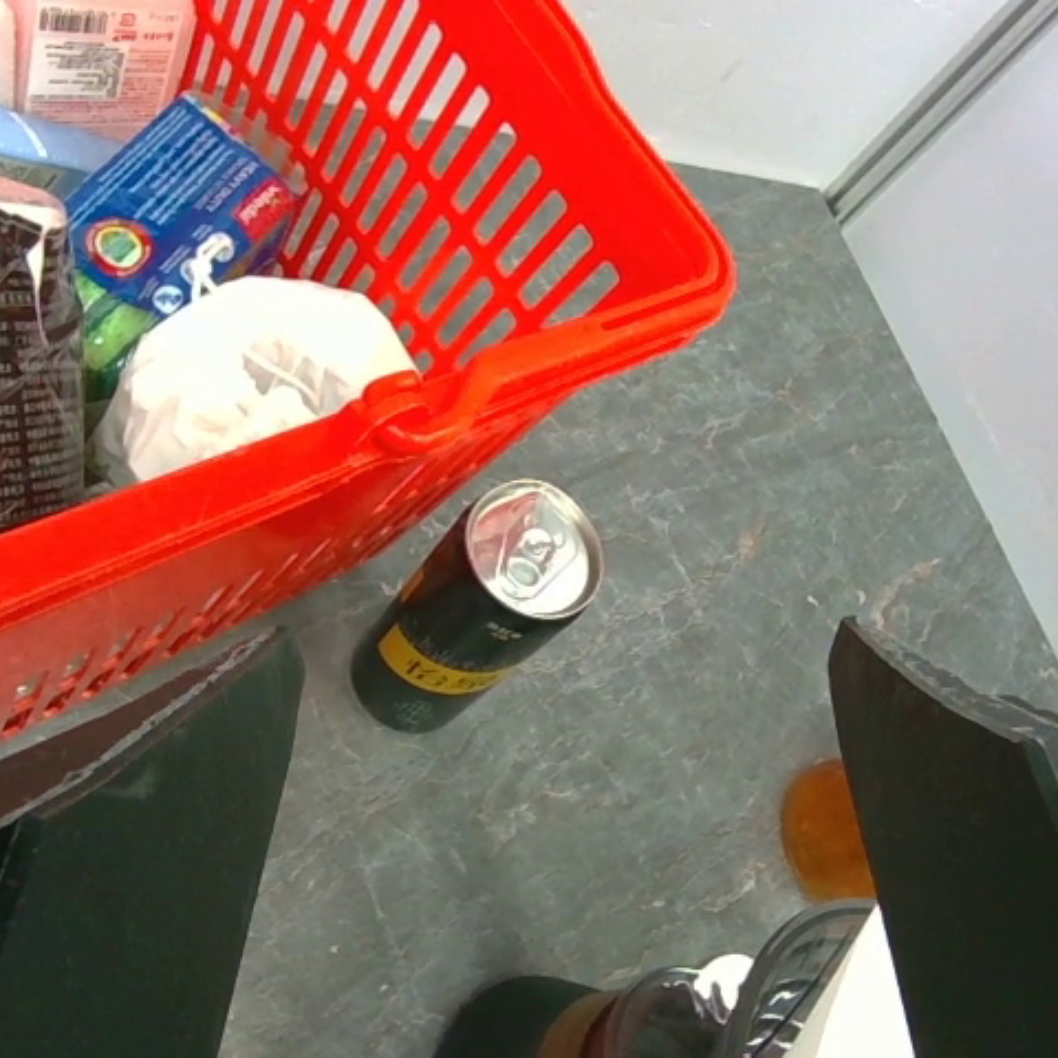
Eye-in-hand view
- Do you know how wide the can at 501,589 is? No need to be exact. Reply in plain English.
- That'd be about 0.05 m.
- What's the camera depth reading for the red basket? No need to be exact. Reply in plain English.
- About 0.20 m from the camera.
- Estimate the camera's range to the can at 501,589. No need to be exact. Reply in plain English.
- 0.33 m, roughly.
